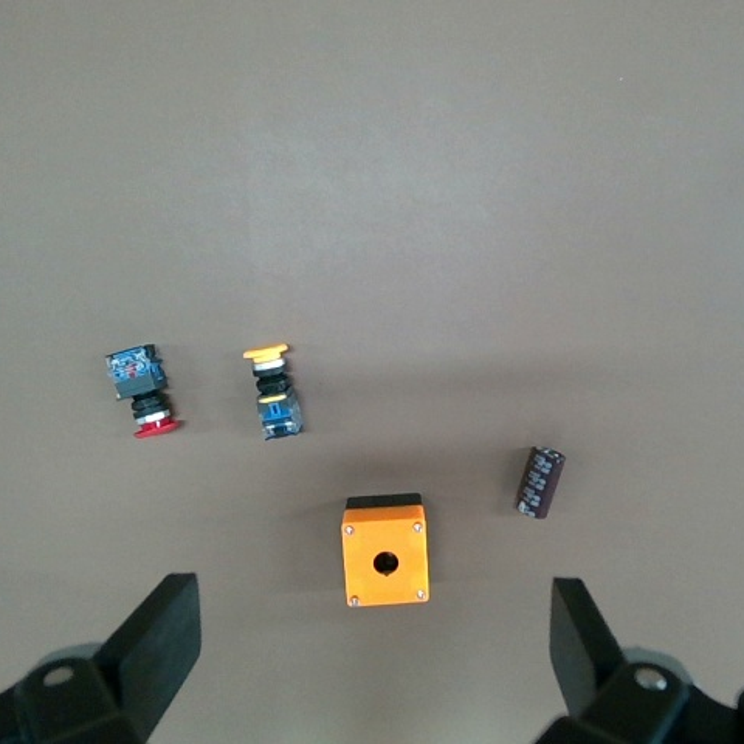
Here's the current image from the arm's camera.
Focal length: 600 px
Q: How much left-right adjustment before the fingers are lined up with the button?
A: 230 millimetres left
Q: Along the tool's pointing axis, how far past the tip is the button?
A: about 358 millimetres
